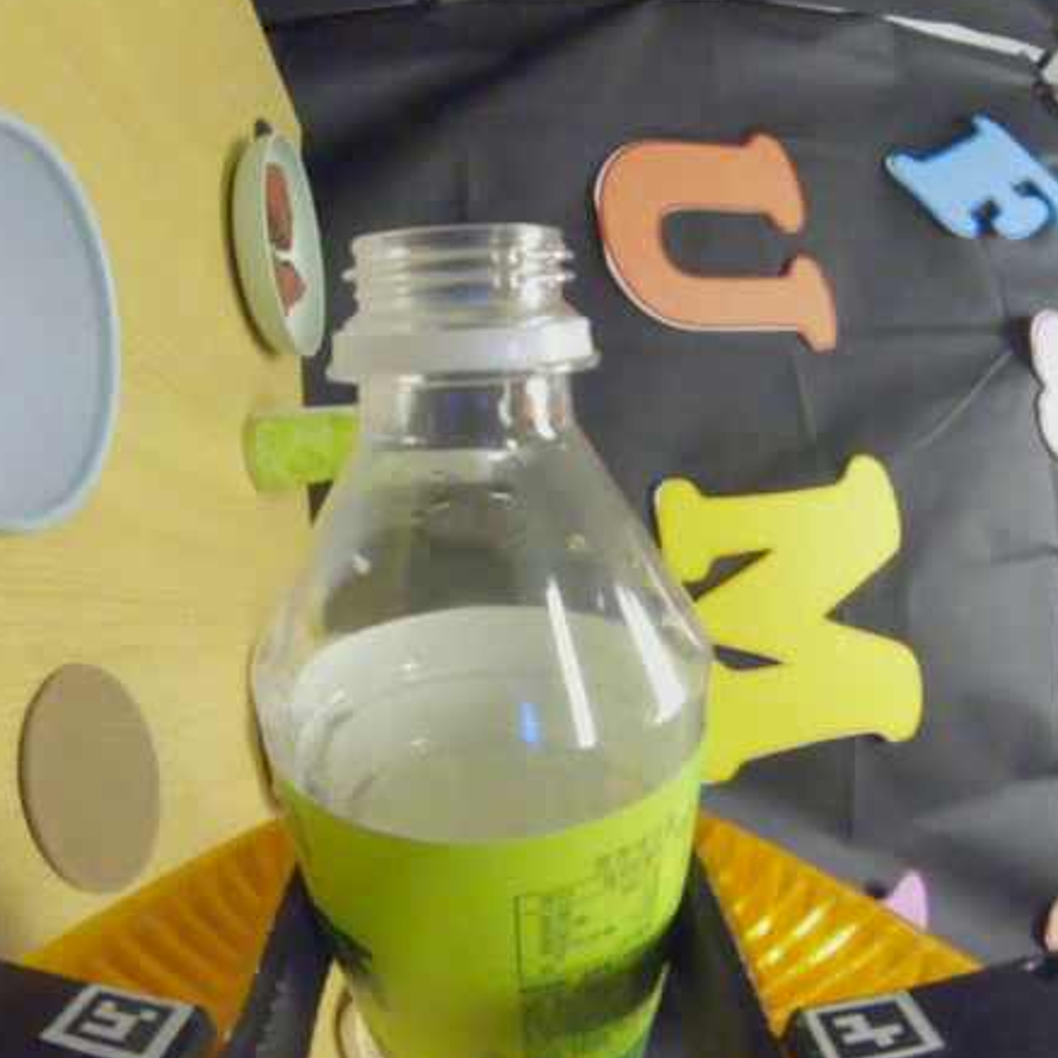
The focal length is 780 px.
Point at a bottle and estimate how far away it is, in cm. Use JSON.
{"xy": [481, 663], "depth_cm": 9.0}
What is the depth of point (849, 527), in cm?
80.2
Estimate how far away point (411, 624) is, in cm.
9.2
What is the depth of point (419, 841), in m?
0.087
